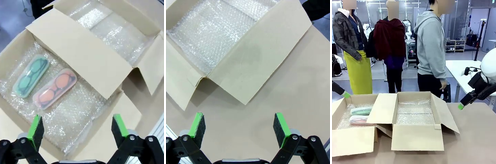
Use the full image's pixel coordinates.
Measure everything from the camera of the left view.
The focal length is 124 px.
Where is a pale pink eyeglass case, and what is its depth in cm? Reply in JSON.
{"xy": [54, 88], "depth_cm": 42.8}
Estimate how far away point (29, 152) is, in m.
0.079
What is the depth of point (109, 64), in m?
0.339
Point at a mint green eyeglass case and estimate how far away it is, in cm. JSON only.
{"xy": [30, 76], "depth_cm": 41.5}
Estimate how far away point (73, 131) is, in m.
0.394
